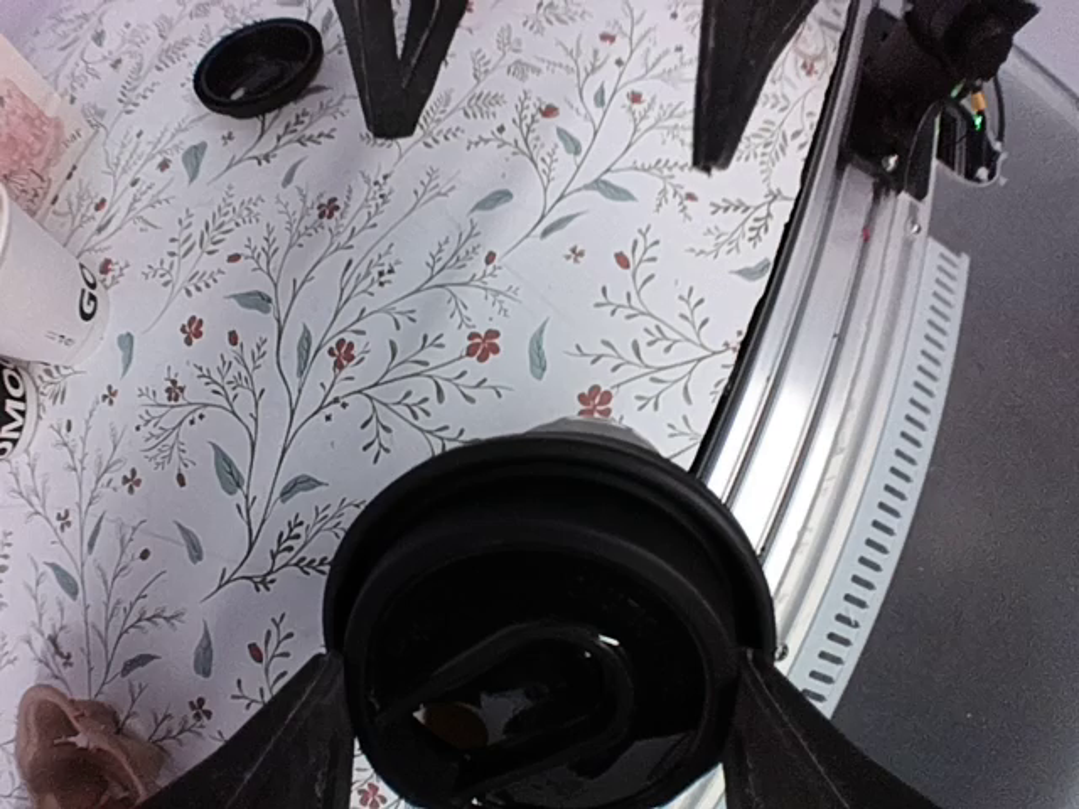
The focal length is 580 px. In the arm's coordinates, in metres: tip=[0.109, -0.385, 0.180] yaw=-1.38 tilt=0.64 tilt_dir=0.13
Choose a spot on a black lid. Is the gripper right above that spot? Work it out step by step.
Black lid: at (260, 68)
Going straight down, the gripper lands at: (536, 687)
Gap right in the picture: about -0.180 m
Gap up in the picture: about 0.316 m
Picture right, in the arm's axes = (cos(yaw), sin(yaw)) = (cos(-1.38), sin(-1.38)) = (0.190, -0.982)
Picture up, in the arm's axes = (-sin(yaw), cos(yaw)) = (0.982, 0.190)
Move = gap right * picture right + gap up * picture up = -0.180 * (0.190, -0.982) + 0.316 * (0.982, 0.190) = (0.276, 0.237) m
Goal = tip + move = (0.109, -0.385) + (0.276, 0.237) = (0.385, -0.148) m
Length of the move = sqrt(0.276^2 + 0.237^2) = 0.364 m
Lined up (within 0.02 m)? 0.364 >= 0.02, so no
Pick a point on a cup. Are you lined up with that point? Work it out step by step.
Cup: at (54, 304)
Going straight down, the gripper lands at: (536, 687)
Gap right in the picture: about -0.253 m
Gap up in the picture: about 0.127 m
Picture right, in the arm's axes = (cos(yaw), sin(yaw)) = (cos(-1.38), sin(-1.38)) = (0.190, -0.982)
Picture up, in the arm's axes = (-sin(yaw), cos(yaw)) = (0.982, 0.190)
Move = gap right * picture right + gap up * picture up = -0.253 * (0.190, -0.982) + 0.127 * (0.982, 0.190) = (0.077, 0.273) m
Goal = tip + move = (0.109, -0.385) + (0.077, 0.273) = (0.186, -0.112) m
Length of the move = sqrt(0.077^2 + 0.273^2) = 0.284 m
Lined up (within 0.02 m)? 0.284 >= 0.02, so no
